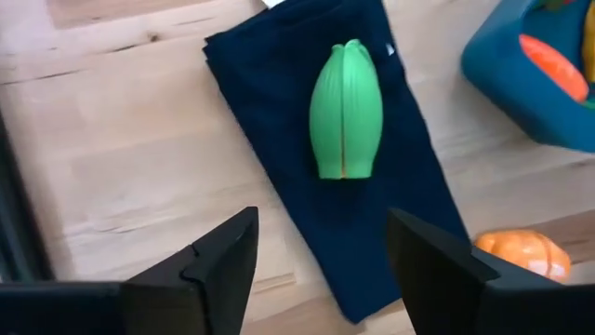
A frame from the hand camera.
To reach the blue tupperware, how far do I go left or right, up or down, forward or back? -> Right: 6.0 in, up: 0.8 in, forward: 3.8 in
